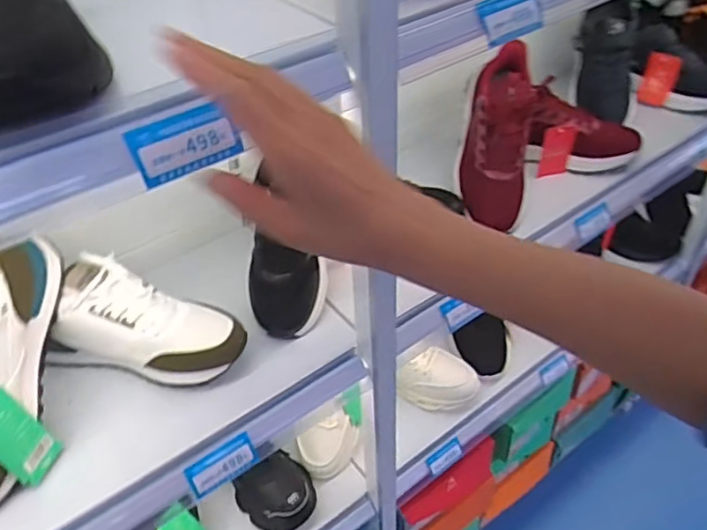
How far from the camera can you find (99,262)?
25.91 inches

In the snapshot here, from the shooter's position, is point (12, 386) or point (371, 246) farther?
point (12, 386)

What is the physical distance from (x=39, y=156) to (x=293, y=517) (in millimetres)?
711

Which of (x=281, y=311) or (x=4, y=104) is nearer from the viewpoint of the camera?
(x=4, y=104)

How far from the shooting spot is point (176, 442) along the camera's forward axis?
2.504 feet

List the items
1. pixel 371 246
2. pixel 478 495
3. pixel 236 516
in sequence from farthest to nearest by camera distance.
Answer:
pixel 478 495
pixel 236 516
pixel 371 246

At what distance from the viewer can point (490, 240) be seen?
13.88 inches

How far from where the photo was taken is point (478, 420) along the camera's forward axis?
112.4cm

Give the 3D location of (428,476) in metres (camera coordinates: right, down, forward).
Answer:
(0.131, 0.367, 1.044)

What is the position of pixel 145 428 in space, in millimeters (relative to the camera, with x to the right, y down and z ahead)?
(-259, 204, 752)

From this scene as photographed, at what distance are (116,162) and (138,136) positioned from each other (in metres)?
0.02

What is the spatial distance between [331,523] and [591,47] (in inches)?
35.14

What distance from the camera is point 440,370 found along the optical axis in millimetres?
1059

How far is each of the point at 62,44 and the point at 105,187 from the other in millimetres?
89

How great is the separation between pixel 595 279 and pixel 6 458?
21.80 inches

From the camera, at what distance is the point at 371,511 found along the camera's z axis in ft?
3.31

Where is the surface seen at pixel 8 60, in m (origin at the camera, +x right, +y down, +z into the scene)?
(-0.192, -0.114, 0.336)

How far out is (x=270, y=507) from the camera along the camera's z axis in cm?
90.4

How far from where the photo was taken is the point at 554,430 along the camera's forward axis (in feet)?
4.63

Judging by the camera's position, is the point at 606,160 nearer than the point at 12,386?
No

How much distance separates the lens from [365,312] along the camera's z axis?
663 millimetres

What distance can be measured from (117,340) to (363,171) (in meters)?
0.45

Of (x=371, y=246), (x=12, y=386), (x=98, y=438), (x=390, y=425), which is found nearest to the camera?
(x=371, y=246)
